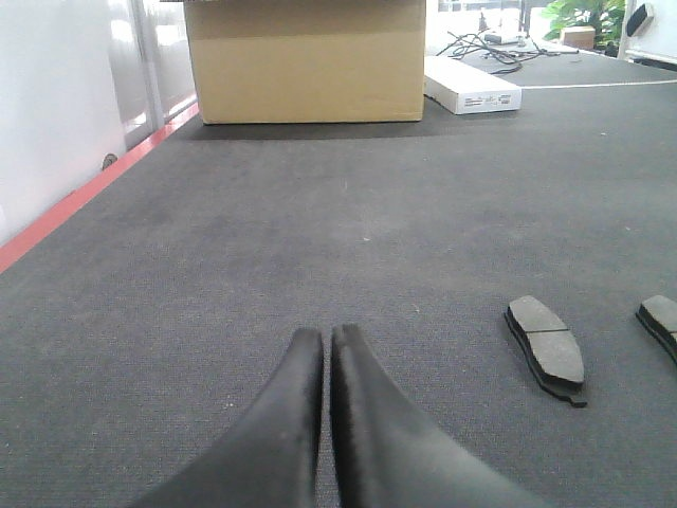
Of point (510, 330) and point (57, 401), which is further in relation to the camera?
point (510, 330)

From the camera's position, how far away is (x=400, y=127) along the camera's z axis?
3.286ft

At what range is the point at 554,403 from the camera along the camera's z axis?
13.22 inches

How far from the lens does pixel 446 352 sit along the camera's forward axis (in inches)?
15.12

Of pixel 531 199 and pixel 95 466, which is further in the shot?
pixel 531 199

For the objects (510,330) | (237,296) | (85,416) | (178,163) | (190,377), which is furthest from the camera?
(178,163)

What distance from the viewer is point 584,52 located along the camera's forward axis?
6.156ft

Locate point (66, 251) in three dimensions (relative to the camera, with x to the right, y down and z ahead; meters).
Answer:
(-0.280, 0.021, 0.565)

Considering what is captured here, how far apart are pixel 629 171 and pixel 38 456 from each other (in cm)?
74.8

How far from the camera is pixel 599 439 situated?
12.16 inches

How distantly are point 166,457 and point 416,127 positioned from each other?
0.808 m

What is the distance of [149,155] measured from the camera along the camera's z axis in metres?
0.902

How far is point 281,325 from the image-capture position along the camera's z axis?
0.422 m

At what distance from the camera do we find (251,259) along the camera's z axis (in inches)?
20.81

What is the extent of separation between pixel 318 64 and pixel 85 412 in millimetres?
811

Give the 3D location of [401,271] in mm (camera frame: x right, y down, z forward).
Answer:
(71, 38, 494)

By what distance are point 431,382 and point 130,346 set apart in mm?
228

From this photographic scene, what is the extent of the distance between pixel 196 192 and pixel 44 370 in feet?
1.217

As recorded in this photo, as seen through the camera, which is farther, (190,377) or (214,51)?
(214,51)

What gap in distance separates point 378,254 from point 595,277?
197mm

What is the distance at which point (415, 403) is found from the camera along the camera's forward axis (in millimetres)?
339

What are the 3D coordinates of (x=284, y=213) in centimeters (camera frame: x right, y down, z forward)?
(-5.2, -2.2, 63.6)

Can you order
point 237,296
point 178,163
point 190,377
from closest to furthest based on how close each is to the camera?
1. point 190,377
2. point 237,296
3. point 178,163
